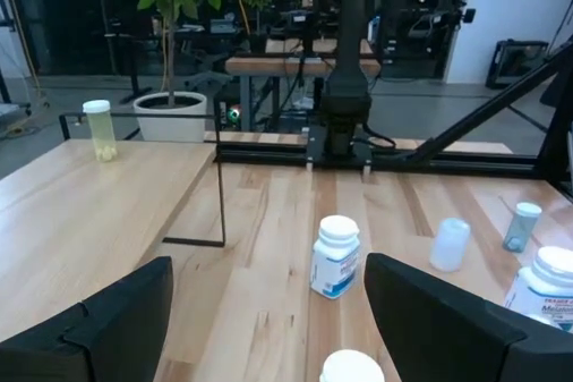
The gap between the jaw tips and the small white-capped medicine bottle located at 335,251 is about 293 millimetres.
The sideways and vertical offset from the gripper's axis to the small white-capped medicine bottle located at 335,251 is 95 millimetres right and 118 millimetres down.
